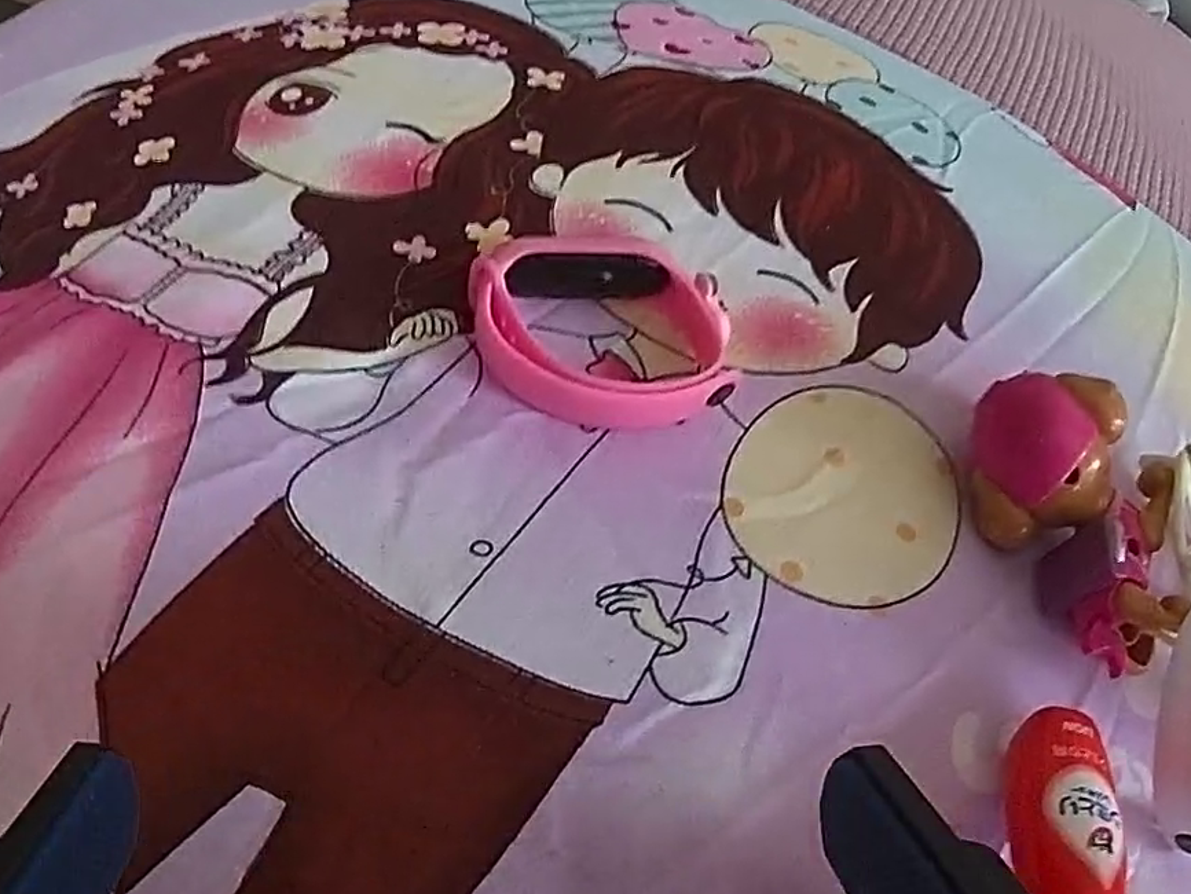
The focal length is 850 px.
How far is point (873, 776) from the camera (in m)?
0.098
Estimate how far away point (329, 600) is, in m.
0.165
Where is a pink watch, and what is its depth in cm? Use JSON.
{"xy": [527, 267], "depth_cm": 20.2}
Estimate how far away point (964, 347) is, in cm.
20.9
